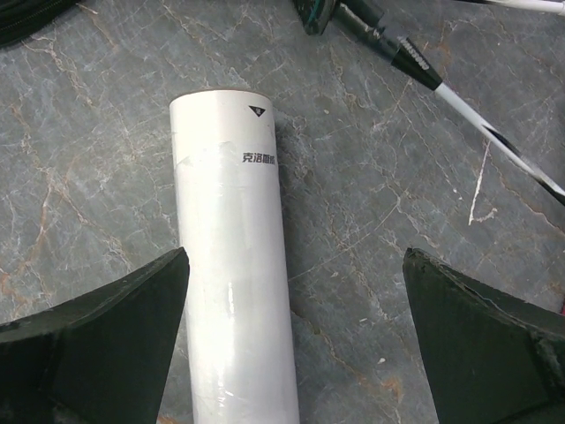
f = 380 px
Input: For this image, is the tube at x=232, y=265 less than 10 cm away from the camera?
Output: no
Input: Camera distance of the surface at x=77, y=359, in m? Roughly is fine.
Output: 0.08 m.
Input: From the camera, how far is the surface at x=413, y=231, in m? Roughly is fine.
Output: That's 0.28 m.
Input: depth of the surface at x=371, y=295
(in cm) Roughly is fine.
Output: Around 28 cm.
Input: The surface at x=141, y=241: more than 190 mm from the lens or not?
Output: yes
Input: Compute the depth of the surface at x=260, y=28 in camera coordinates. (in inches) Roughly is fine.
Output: It's 11 in away.
